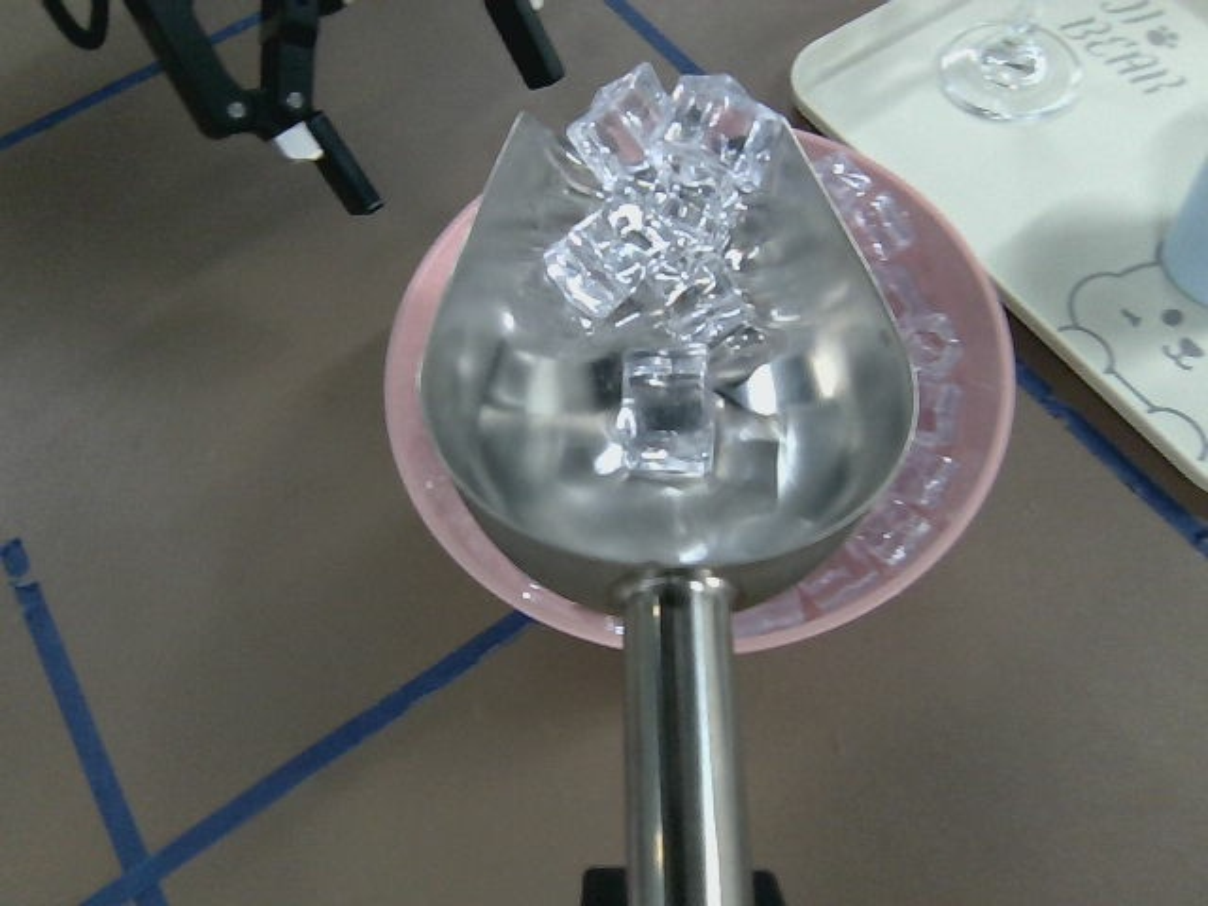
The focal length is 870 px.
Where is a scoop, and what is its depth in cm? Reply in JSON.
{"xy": [518, 391], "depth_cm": 17.8}
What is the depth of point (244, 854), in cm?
31.5
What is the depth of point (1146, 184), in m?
0.414
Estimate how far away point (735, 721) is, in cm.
13.4
